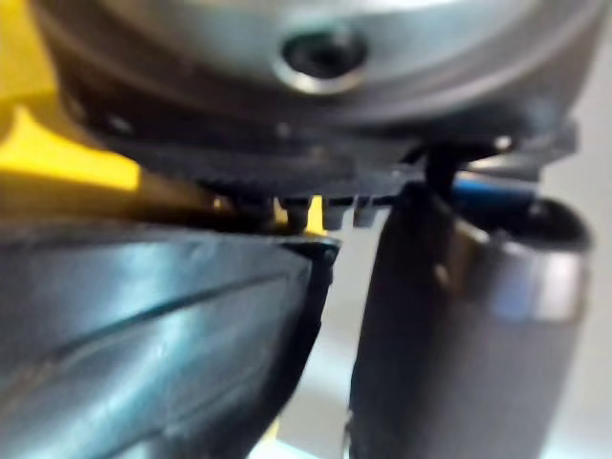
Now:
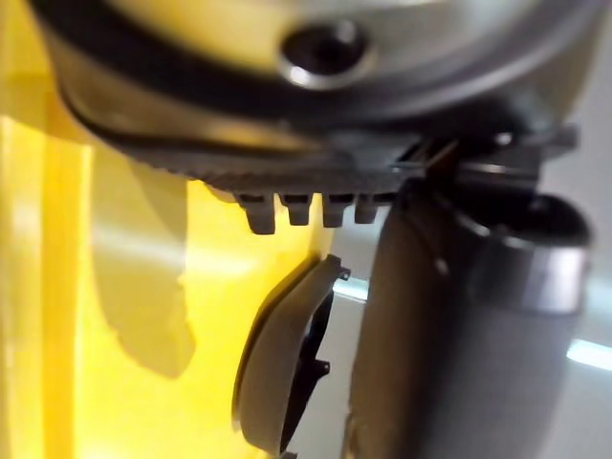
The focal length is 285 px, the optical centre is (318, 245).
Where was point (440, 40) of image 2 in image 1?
moved
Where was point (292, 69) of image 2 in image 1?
moved
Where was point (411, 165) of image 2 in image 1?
on the gripper
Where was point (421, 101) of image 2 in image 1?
moved
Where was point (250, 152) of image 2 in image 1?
on the gripper
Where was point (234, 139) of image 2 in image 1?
moved
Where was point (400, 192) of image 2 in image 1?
on the gripper
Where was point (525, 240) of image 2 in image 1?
on the gripper
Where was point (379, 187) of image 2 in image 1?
on the gripper
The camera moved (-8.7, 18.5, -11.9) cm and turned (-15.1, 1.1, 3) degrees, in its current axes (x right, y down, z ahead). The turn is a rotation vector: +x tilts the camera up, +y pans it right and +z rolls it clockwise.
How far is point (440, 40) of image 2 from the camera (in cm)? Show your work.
In image 1: it moved, so can't triangulate
Depth ~ 4.0 cm
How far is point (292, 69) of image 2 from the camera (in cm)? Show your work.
In image 1: it moved, so can't triangulate
Depth ~ 4.3 cm
